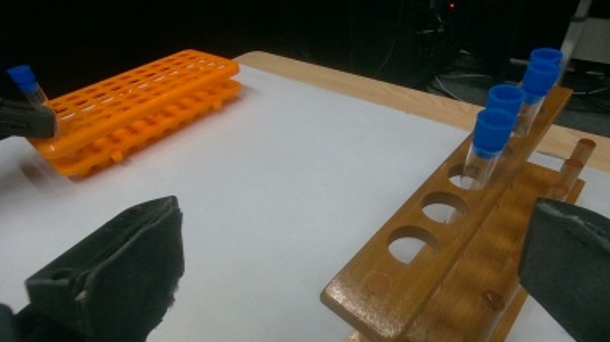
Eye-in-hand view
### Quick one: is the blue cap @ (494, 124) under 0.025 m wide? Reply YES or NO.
YES

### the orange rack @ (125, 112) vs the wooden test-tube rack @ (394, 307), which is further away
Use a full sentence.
When the orange rack @ (125, 112) and the wooden test-tube rack @ (394, 307) are compared by camera distance, the farther is the orange rack.

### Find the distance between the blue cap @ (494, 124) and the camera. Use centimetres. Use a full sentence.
Relative to the camera, the blue cap @ (494, 124) sits at a depth of 16.0 cm.

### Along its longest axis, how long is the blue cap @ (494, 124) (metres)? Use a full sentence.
The physical length of the blue cap @ (494, 124) comes to roughly 0.022 m.

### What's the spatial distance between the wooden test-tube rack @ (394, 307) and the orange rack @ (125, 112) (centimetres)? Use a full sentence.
distance from the wooden test-tube rack @ (394, 307) to the orange rack @ (125, 112) is roughly 35.8 cm

